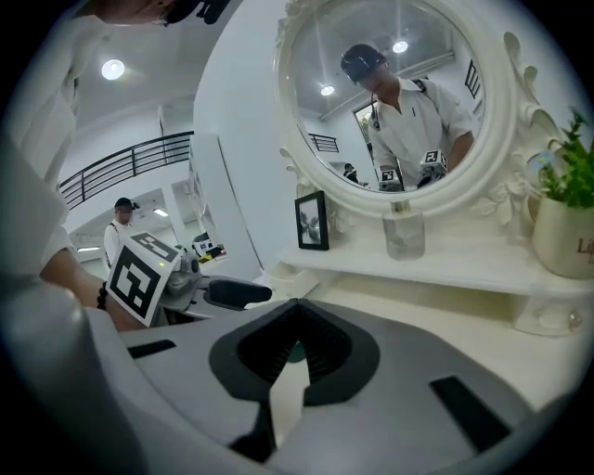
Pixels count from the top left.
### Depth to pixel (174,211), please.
Maybe 2.6 metres.

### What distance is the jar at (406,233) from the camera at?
Approximately 0.2 metres.

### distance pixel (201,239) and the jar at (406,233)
Around 2.6 metres.

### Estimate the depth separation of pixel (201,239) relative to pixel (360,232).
About 1.7 metres further away.

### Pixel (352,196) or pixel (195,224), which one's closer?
Pixel (352,196).

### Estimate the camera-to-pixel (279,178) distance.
0.5 metres from the camera.

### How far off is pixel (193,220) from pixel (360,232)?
3.7 metres or so.

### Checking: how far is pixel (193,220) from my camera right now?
Somewhere near 2.9 metres.

